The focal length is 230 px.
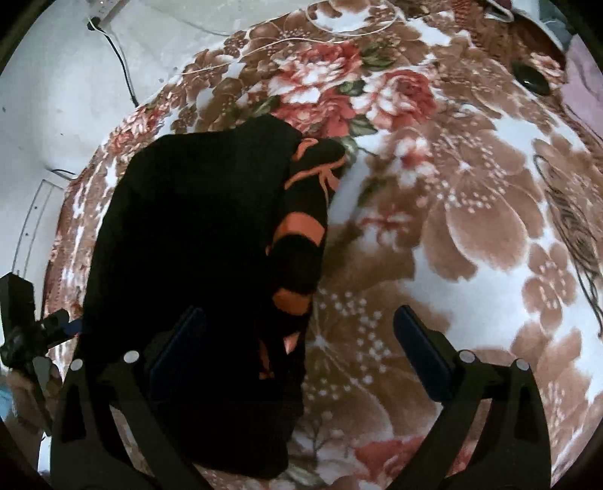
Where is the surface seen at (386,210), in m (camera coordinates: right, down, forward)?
(0.077, -0.031, 0.201)

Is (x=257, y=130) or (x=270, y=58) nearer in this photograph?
(x=257, y=130)

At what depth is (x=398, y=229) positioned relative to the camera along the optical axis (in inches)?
7.53

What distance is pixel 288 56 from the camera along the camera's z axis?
1.087ft

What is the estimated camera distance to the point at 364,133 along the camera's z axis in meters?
0.243

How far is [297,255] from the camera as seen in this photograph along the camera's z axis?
0.160 metres

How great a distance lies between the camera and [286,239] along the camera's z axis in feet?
0.533

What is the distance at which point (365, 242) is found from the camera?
7.82 inches

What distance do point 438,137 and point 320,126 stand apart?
0.145 m

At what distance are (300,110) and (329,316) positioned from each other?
0.277 metres

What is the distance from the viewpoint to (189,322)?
0.093m

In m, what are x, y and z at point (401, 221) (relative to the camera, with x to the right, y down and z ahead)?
(0.089, -0.020, 0.193)

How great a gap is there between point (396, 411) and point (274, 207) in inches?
7.36

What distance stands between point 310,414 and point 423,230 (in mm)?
184

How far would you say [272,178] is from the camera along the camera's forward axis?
18.4 centimetres

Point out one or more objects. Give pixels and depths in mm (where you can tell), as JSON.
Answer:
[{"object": "black garment", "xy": [196, 271]}, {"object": "cable", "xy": [121, 64]}, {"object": "flowered blanket", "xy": [471, 234], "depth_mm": 165}]

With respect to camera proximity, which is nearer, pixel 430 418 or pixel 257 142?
pixel 430 418

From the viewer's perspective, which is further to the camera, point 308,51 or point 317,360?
point 308,51
